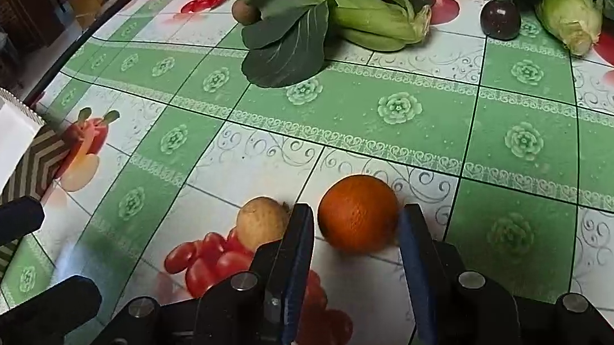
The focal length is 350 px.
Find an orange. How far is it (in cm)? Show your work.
Pixel: (357, 213)
Edges: (358, 174), (358, 255)
Size in pixels = 255 - 174 = 81 px
True size: about 3.0 cm
Depth = focal length * true size / size in pixels = 350 * 3.0 / 81 = 13.0 cm
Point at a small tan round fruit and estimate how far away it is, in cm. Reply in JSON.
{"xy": [262, 221], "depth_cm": 12.9}
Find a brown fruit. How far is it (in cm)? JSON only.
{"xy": [244, 10], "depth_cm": 25.1}
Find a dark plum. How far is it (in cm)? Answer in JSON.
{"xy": [500, 18], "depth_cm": 19.5}
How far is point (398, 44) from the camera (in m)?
0.204
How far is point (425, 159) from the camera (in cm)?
16.0
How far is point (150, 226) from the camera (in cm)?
16.0
